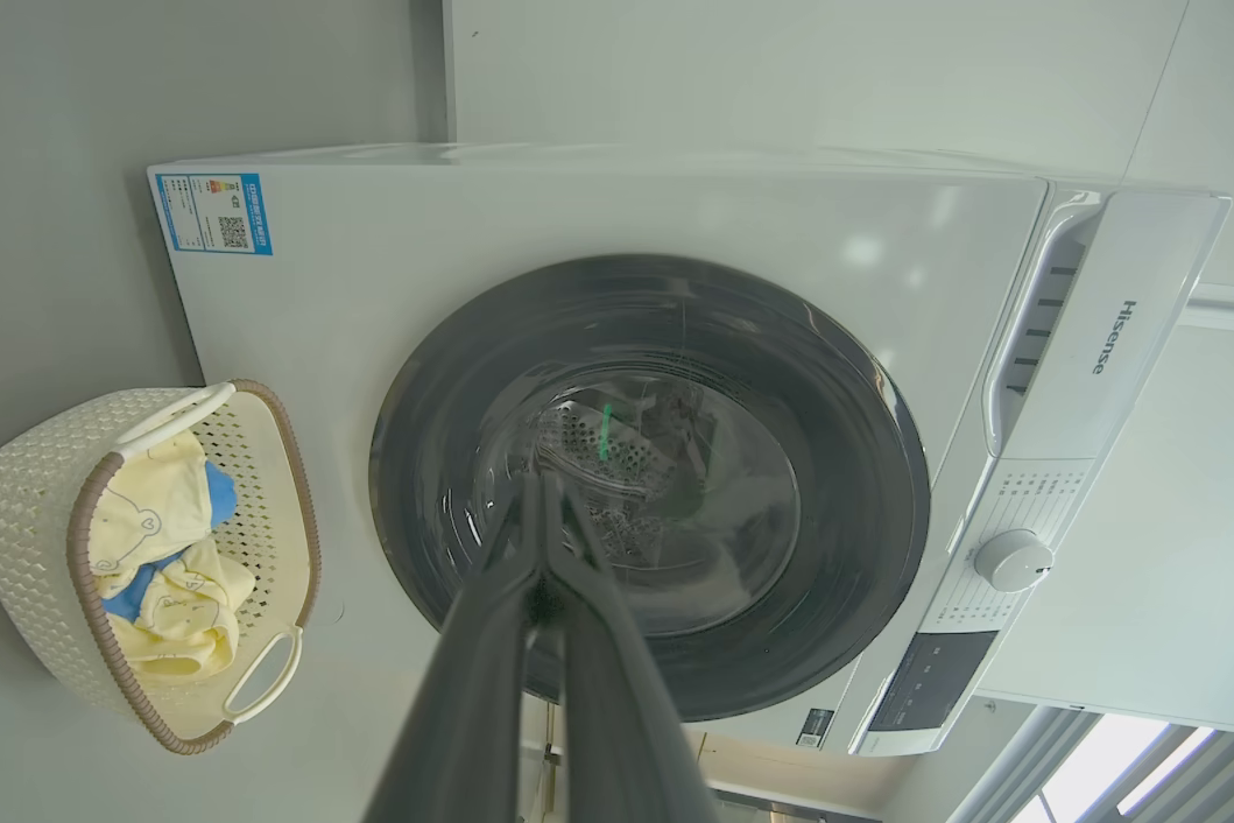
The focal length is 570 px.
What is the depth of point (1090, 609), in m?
1.192
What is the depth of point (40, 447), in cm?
39.6
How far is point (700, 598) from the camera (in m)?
0.604
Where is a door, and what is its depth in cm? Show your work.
Position in the image: (443, 384)
Opposite edges: (397, 376), (913, 570)
Apparent size = sqrt((913 - 397)^2 + (570 - 376)^2) = 551 px
Real size: about 47.7 cm
Depth = focal length * real size / apparent size = 570 * 47.7 / 551 = 49.3 cm
